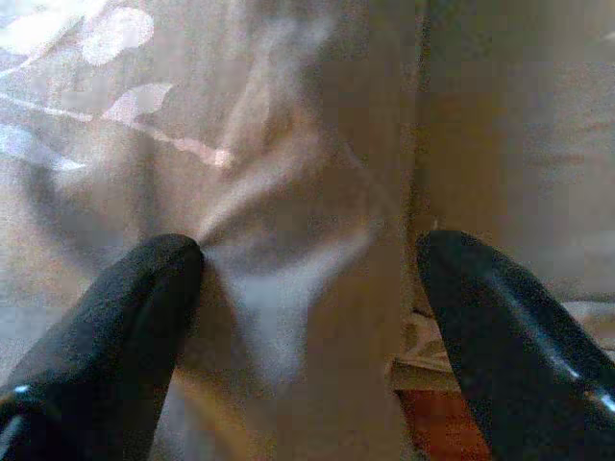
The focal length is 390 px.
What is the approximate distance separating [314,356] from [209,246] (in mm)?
40

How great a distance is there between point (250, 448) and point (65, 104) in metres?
0.10

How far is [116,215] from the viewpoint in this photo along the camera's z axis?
0.10m

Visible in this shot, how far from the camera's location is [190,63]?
99 millimetres

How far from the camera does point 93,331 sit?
0.203 feet

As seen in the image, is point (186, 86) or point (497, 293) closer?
point (497, 293)

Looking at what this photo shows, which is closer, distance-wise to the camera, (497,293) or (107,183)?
(497,293)

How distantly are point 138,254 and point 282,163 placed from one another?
42mm

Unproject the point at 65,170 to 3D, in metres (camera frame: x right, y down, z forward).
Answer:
(-0.059, -0.014, 0.096)

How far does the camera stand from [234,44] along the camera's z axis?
0.327 feet

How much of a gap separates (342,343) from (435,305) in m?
0.03

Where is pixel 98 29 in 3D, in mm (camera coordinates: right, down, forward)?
(-53, -51, 99)

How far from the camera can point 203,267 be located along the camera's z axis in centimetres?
10.2

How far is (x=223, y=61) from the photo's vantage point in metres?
0.10

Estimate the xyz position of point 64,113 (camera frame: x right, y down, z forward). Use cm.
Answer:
(-6.1, -2.9, 9.9)

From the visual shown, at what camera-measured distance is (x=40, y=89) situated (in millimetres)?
100

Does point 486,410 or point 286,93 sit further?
point 286,93

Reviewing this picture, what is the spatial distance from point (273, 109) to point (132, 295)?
5.7 centimetres

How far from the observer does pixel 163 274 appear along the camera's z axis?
80 mm

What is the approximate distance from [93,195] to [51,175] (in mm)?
12

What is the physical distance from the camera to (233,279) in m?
0.10
